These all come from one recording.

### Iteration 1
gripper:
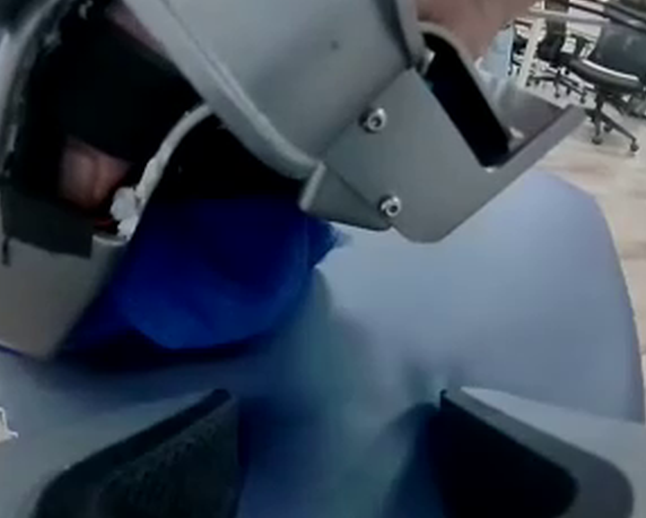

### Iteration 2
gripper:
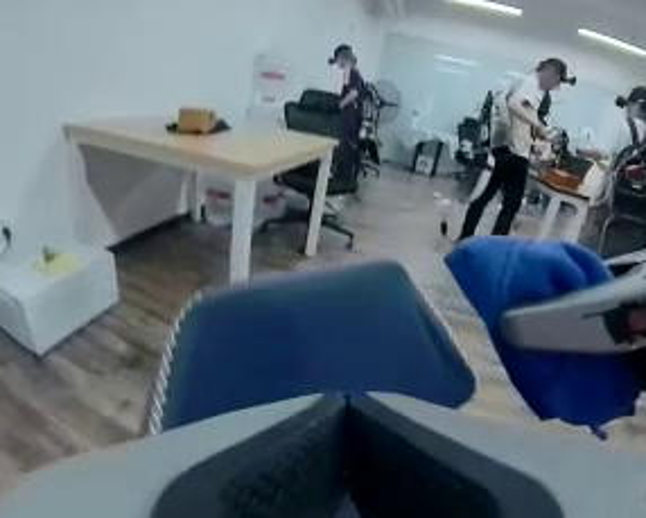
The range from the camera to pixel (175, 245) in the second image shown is 210.3 centimetres.
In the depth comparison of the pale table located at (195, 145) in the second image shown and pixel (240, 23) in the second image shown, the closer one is the pale table located at (195, 145) in the second image shown.
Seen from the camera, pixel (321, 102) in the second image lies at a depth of 251.1 centimetres.
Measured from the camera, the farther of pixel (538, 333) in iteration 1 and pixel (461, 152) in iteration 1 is pixel (538, 333) in iteration 1.
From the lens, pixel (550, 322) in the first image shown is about 15.3 centimetres away.
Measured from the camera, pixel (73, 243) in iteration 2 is 143.6 centimetres away.
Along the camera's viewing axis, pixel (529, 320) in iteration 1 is 15.4 centimetres out.
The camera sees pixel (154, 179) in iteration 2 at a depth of 196.0 centimetres.
